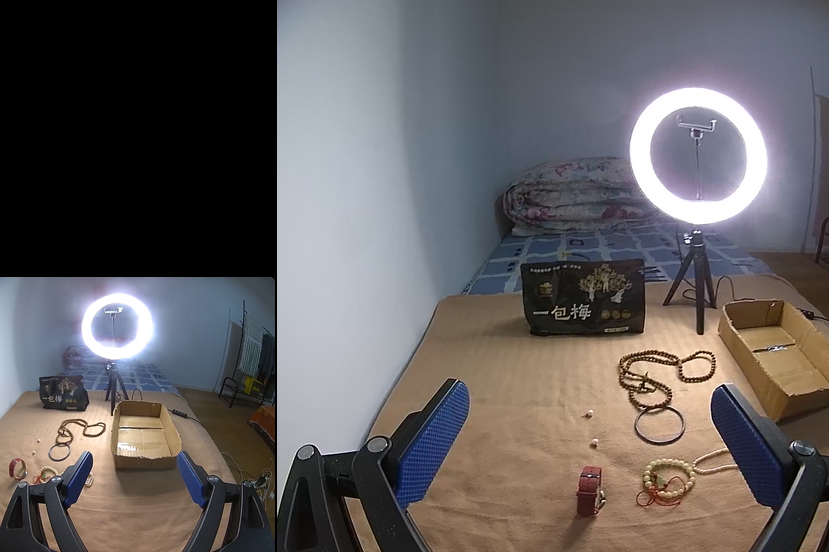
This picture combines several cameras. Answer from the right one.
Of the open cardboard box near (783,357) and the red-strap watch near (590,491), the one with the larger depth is the open cardboard box.
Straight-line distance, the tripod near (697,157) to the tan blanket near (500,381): 0.529 metres.
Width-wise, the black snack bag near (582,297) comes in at 0.145 metres.
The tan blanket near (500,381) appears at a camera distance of 0.469 metres.
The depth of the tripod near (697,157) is 0.464 metres.
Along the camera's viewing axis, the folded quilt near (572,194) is 1.222 metres out.
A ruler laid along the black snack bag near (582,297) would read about 0.235 metres.
